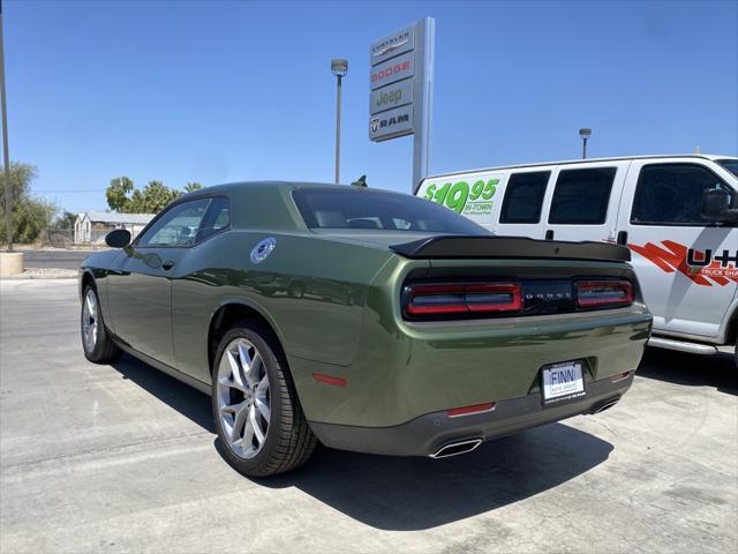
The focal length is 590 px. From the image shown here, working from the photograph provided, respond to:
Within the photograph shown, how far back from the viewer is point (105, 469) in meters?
3.12

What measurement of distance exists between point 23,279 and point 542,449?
1605 cm

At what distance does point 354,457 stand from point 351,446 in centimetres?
100

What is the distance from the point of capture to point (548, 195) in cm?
659

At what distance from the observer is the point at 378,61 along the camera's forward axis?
14625 mm

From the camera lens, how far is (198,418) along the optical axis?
3986 mm

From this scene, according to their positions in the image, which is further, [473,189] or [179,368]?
[473,189]

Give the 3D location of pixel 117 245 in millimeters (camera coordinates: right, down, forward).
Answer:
(-2027, -255, 4742)

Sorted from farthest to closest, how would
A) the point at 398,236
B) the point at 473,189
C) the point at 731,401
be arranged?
the point at 473,189 > the point at 731,401 > the point at 398,236

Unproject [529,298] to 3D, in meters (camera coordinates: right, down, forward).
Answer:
(0.72, 0.10, 2.65)

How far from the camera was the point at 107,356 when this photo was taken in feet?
17.6

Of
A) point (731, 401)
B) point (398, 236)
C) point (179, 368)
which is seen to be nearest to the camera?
point (398, 236)

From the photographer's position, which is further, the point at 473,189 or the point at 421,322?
the point at 473,189

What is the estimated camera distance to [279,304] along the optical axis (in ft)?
8.90

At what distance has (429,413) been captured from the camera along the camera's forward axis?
228 cm

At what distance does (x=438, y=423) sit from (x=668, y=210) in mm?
4343

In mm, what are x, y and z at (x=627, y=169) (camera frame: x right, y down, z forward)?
(2597, -1082, 5914)

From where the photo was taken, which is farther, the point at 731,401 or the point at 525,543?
the point at 731,401

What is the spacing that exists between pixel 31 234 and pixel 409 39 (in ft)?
142

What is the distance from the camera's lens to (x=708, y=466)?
3.46 meters

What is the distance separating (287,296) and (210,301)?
0.77 meters

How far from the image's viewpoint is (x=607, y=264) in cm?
309

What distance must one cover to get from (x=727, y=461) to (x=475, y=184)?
4.74 metres
